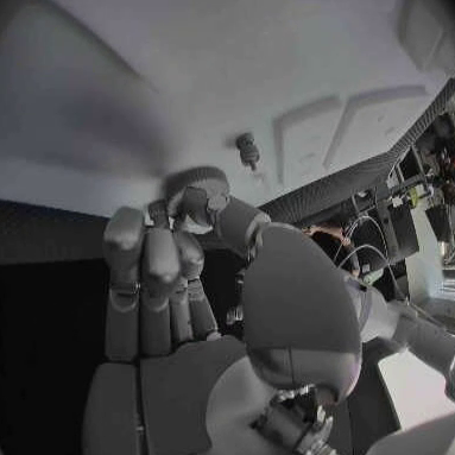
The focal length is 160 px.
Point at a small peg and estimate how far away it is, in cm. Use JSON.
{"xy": [248, 147], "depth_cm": 10.1}
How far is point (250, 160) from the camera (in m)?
0.103
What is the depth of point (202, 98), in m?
0.068
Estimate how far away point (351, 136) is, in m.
0.123
